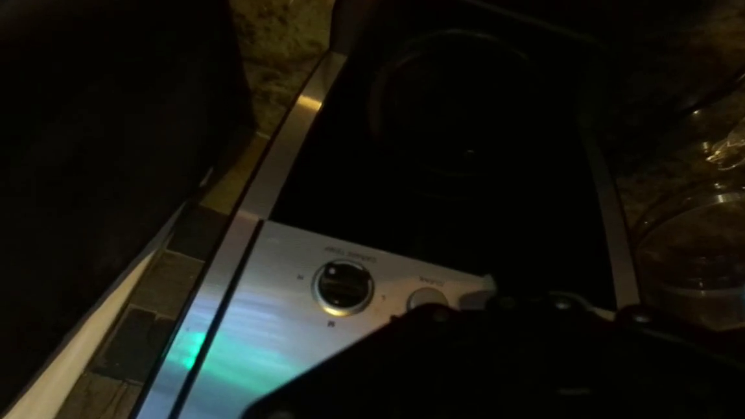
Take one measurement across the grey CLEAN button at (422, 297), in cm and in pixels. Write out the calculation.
Actual span ≈ 1.3 cm
Endpoints: (408, 300), (443, 295)
Apparent span = √((443 − 408)² + (300 − 295)²) = 35 px
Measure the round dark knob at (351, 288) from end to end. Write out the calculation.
Actual span ≈ 1.9 cm
Endpoints: (315, 288), (373, 288)
Apparent span = 373 − 315 = 58 px
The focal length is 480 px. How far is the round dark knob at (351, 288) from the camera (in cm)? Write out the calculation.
Depth = focal length × actual span ÷ apparent span = 480 × 1.9 ÷ 58 = 15.7 cm
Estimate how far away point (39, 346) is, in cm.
28.6
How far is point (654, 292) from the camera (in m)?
0.48
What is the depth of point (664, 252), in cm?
47.9
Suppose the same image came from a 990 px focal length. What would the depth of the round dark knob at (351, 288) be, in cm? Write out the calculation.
Depth = focal length × actual span ÷ apparent span = 990 × 1.9 ÷ 58 = 32.4 cm
